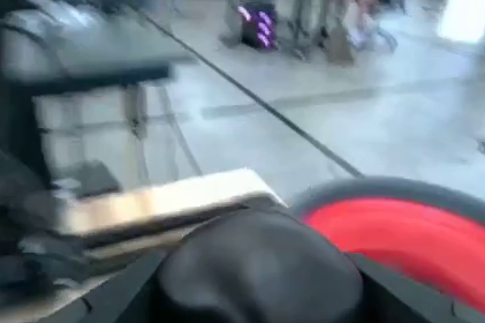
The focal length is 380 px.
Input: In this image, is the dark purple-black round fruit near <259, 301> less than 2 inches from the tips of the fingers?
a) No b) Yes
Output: b)
